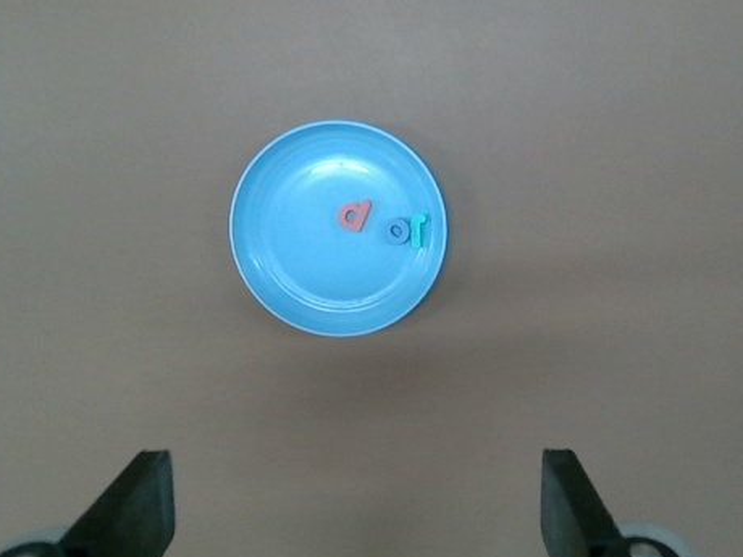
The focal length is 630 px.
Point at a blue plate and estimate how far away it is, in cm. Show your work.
Position in the image: (338, 226)
Opposite edges: (230, 228), (446, 228)
Apparent span = 446 - 230 = 216 px
Real span ≈ 19.6 cm
Distance from the camera = focal length × real span / apparent span = 630 × 19.6 / 216 = 57.2 cm
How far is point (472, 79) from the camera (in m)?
0.566
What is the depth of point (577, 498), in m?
0.125
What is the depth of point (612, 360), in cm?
59.8
